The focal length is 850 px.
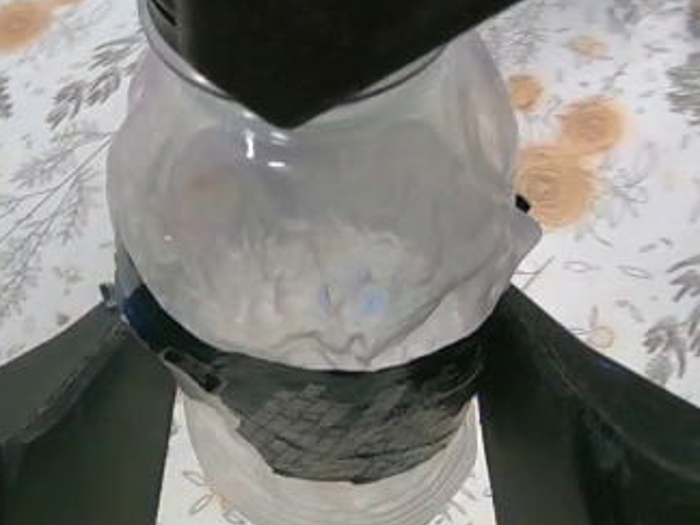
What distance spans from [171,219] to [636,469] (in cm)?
6.1

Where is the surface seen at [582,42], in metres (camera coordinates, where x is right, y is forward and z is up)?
(0.121, 0.434, 0.115)

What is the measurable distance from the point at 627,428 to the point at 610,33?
1.285ft

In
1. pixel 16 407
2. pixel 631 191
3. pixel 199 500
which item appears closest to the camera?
pixel 16 407

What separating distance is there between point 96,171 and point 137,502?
1.096 ft

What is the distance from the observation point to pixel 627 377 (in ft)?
0.330

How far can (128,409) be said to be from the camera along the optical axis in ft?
0.367

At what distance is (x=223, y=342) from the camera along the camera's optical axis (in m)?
0.113

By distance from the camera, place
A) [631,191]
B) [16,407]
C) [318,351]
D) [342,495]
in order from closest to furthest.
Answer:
[16,407], [318,351], [342,495], [631,191]

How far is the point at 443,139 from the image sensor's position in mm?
97

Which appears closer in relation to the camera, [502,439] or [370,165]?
[370,165]

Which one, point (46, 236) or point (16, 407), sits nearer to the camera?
point (16, 407)

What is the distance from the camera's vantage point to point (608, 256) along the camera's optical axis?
0.380m

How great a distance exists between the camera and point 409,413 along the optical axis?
11.9 cm

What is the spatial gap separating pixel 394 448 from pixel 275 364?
0.024m

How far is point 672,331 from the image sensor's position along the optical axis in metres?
0.363

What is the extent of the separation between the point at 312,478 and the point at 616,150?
31.9cm

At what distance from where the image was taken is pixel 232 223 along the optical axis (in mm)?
100

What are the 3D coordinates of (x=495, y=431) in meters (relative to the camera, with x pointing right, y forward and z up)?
(0.022, 0.130, -0.025)

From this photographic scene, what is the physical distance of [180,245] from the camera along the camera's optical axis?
10.7 cm

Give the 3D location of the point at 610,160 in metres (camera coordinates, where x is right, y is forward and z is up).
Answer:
(0.124, 0.401, 0.048)

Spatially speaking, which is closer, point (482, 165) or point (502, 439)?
point (482, 165)

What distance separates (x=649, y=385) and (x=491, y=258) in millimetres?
24
